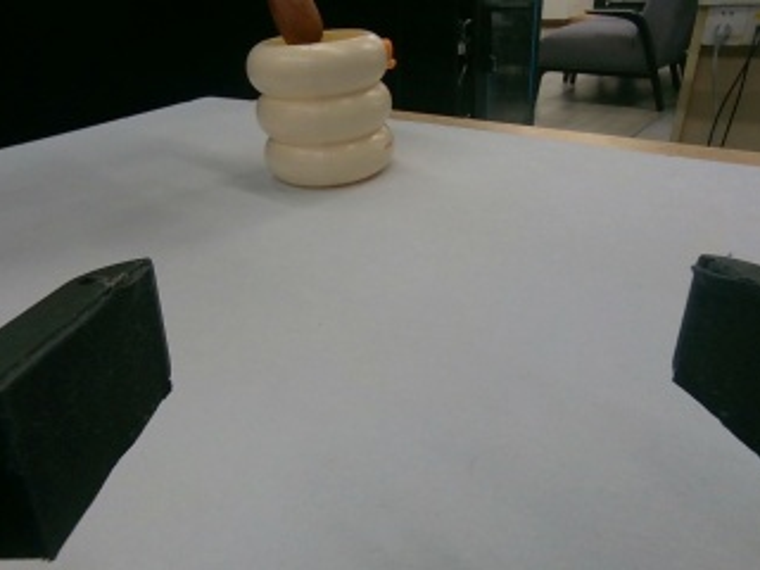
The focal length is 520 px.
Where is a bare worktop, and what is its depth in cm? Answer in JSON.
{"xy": [476, 295], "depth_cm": 25.0}
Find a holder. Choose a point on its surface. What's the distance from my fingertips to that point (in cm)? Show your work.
Where the fingertips would meet: at (424, 315), depth ≈ 11.2 cm
Holder: at (326, 112), depth ≈ 35.5 cm
Ahead = object depth − fingertip depth = 35.5 − 11.2 = 24.3 cm
Right of the fingertips ≈ -4.8 cm
Down from the fingertips ≈ -12.5 cm
Distance = √(ahead² + right² + down²) = √(24.3² + (-4.8)² + (-12.5)²) = 27.7 cm
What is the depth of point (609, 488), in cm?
15.5
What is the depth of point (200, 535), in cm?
15.4
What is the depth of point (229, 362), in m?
0.224
